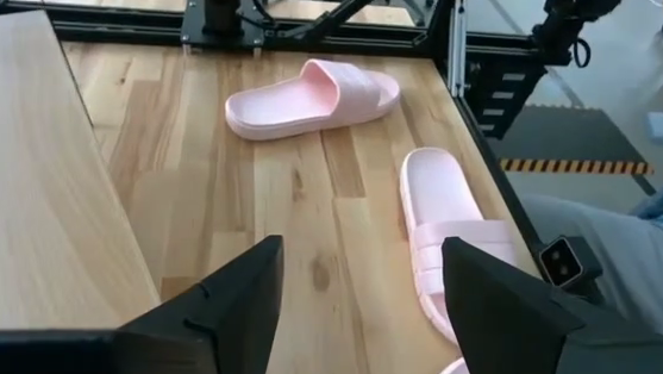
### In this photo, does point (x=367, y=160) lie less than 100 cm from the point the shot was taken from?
yep

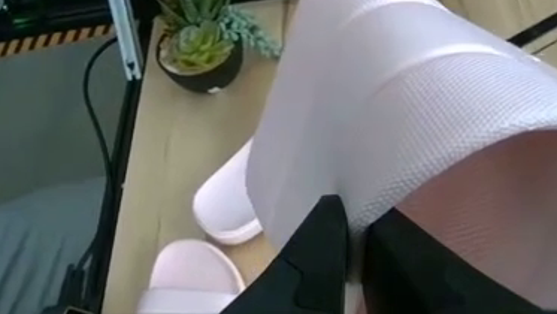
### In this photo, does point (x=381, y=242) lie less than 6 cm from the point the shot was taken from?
nope

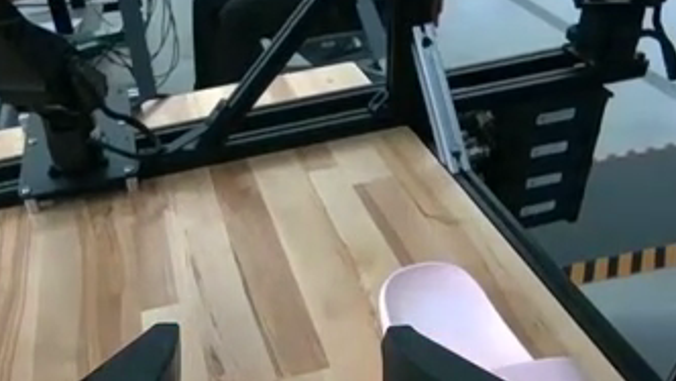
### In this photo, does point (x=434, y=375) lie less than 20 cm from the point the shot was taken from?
yep

